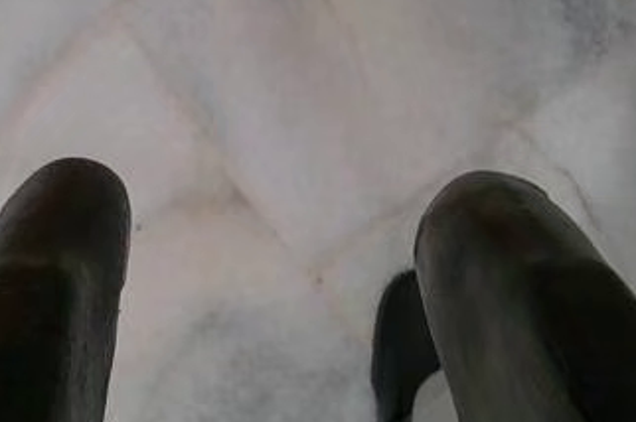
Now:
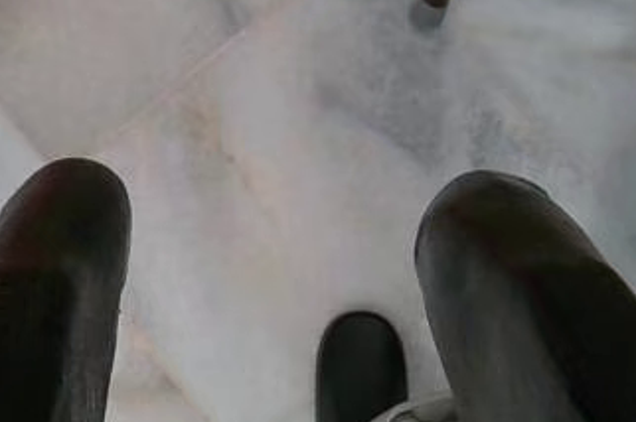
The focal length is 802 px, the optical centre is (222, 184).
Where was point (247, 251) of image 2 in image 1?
[325, 67]
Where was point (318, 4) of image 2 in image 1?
out of view
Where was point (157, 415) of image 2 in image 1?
[224, 226]
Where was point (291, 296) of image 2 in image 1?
[367, 114]
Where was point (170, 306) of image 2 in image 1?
[243, 119]
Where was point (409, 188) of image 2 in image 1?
[493, 10]
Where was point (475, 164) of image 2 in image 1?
out of view
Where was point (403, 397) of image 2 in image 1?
hidden
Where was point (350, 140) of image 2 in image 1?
out of view
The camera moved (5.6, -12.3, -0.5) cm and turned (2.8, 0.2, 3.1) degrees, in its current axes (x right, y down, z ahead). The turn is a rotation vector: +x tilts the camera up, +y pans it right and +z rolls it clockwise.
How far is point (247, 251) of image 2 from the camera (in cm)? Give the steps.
In image 1: (325, 67)
Lens distortion: small
Without the rotation = (325, 67) rotated by (-2.8, -0.2, -3.1) degrees = (316, 102)
Shift in y = 102 − 251 = -149 px
Pixels from centre = 102 − 184 = -82 px
Depth = (focal length × move down − pixels from centre × move ahead) / shift = (802 × (-12.3) − (-82) × (-0.5)) / (-149) = (-9864.6 − 41) / (-149) = -9905.6 / (-149) = 66.5 cm
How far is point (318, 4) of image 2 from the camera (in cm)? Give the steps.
In image 1: out of view, so can't triangulate
Depth by eye ≈ 68.2 cm
